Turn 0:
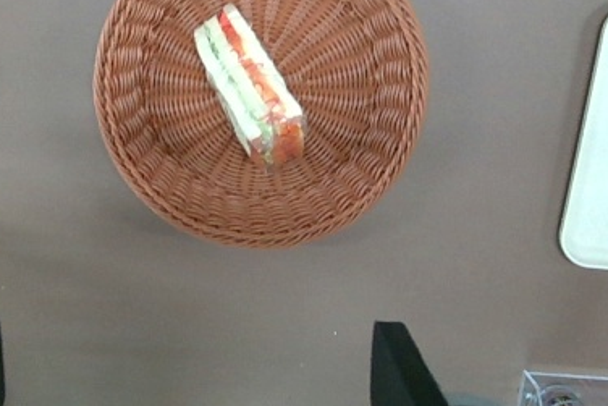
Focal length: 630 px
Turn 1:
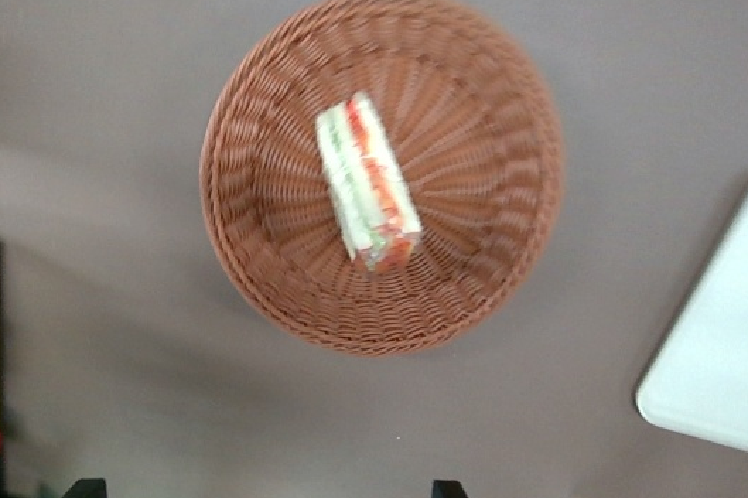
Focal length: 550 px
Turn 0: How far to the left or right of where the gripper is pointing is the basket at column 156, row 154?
64 mm to the left
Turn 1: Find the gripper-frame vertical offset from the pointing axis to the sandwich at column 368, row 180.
108 mm up
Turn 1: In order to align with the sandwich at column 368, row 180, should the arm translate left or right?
right
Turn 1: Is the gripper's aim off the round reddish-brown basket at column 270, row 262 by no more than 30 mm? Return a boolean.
false
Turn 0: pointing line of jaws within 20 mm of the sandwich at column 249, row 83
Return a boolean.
false
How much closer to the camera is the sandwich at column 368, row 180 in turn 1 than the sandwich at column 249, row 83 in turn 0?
94 mm
